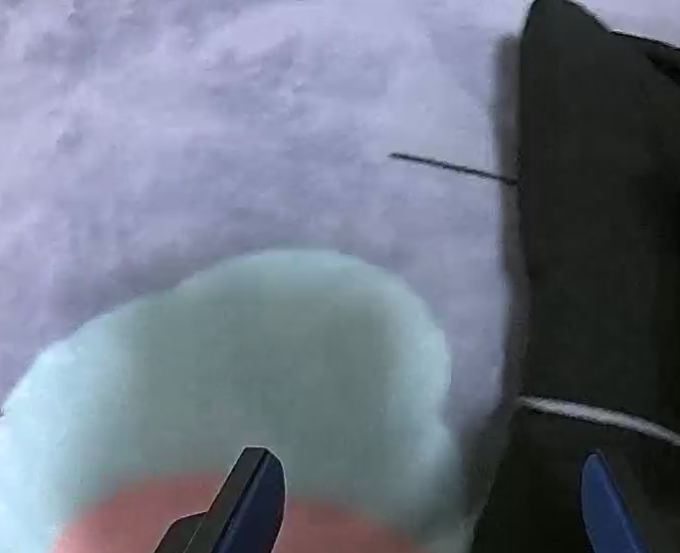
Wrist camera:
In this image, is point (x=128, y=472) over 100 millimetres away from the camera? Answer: Yes
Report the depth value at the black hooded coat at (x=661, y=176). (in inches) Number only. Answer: 8
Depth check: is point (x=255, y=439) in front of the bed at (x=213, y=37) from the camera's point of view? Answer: Yes
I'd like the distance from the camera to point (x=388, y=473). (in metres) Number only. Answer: 0.18
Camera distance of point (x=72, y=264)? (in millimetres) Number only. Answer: 195
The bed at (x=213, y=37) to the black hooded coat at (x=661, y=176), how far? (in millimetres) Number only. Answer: 181
